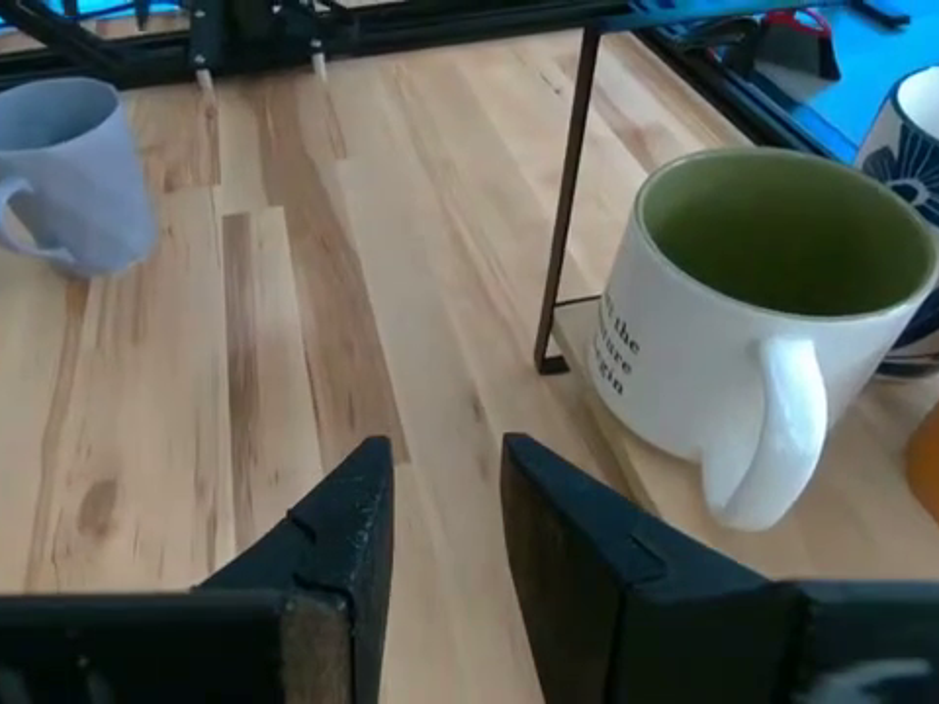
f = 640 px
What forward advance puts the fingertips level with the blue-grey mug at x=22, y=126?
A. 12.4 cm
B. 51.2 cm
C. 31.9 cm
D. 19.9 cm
C

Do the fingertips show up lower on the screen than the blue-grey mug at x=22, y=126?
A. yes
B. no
A

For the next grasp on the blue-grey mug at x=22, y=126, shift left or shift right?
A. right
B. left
B

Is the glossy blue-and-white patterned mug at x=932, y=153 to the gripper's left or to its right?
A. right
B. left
A

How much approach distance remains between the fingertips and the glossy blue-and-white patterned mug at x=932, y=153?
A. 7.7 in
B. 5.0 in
B

